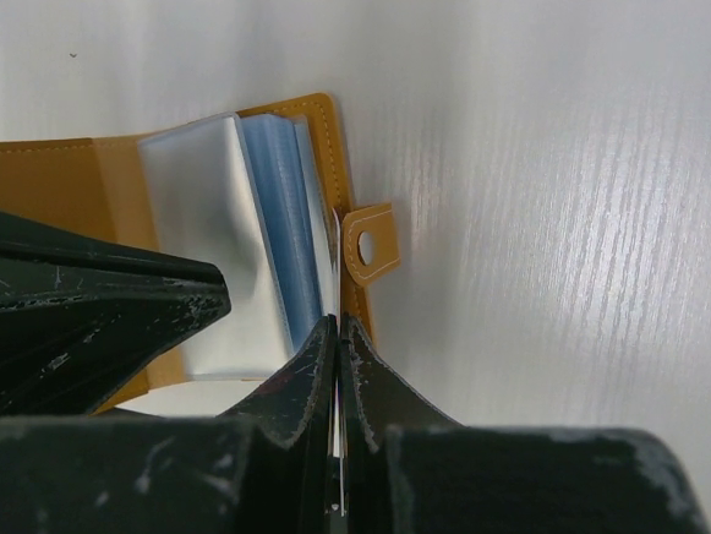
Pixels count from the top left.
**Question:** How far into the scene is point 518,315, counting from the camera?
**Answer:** Approximately 16.5 centimetres

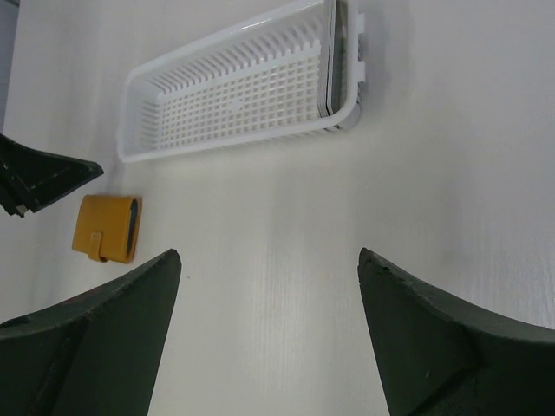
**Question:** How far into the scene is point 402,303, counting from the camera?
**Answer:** Approximately 9.9 centimetres

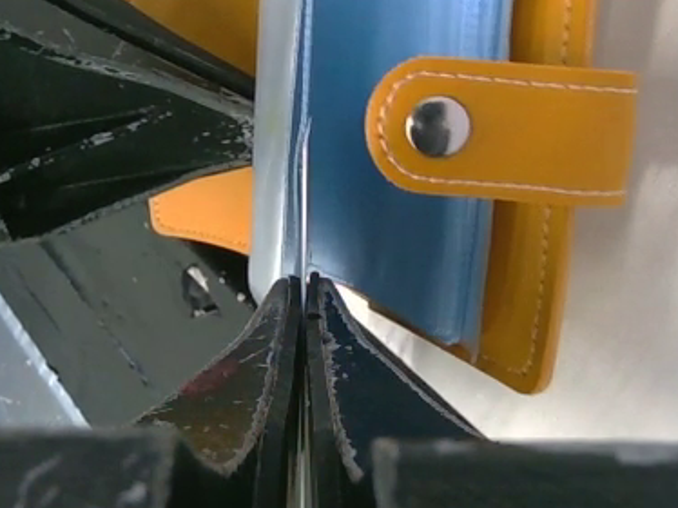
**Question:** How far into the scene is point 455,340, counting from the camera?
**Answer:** Approximately 14.5 centimetres

